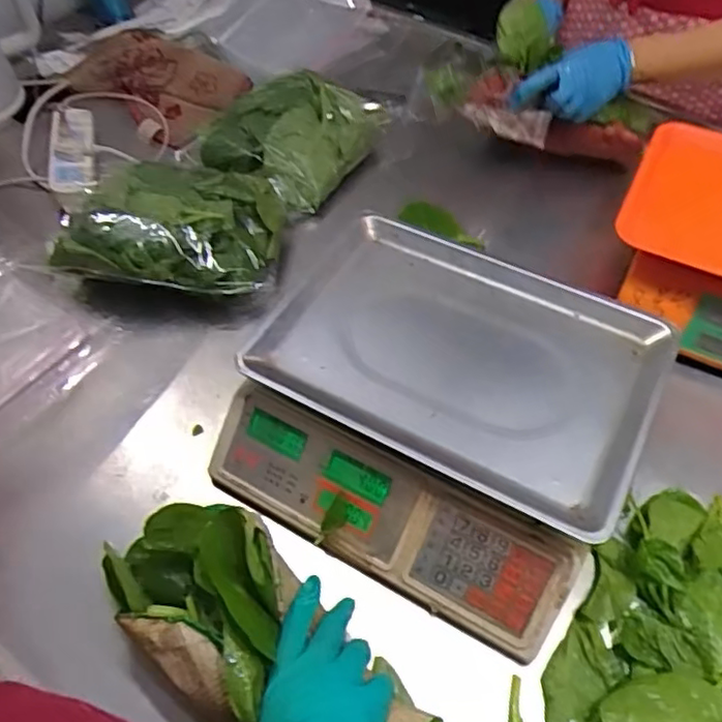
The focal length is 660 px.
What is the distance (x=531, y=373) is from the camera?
59.4 centimetres

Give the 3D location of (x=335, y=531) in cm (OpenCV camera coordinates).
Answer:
(-2.3, 15.2, 58.7)

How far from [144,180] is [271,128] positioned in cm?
19.1

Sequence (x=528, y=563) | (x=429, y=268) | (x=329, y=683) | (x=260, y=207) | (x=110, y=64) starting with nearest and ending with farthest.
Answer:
(x=329, y=683) < (x=528, y=563) < (x=429, y=268) < (x=260, y=207) < (x=110, y=64)

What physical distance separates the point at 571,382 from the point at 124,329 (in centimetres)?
49.4

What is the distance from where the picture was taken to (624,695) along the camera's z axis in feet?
1.65

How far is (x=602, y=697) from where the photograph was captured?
0.52m

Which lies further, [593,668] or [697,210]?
[697,210]

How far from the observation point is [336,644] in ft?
1.54

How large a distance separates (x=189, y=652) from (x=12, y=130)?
806 mm

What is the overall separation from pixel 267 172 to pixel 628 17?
1.738 ft

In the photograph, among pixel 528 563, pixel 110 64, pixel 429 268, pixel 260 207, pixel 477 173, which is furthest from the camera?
pixel 110 64

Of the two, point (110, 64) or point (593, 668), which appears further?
point (110, 64)

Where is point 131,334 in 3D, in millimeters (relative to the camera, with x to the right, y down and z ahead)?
(-264, -30, 756)

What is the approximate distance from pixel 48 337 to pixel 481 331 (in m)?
0.47

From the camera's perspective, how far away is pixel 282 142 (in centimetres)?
88.1

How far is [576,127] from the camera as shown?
2.817 ft

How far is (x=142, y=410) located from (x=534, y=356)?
411mm

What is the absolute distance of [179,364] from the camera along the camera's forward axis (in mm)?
745

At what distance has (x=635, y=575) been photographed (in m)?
0.56

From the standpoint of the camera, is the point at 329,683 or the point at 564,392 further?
the point at 564,392

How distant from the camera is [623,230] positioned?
67.5 cm

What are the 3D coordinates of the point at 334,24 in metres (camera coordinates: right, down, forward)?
(-0.048, -0.607, 1.185)
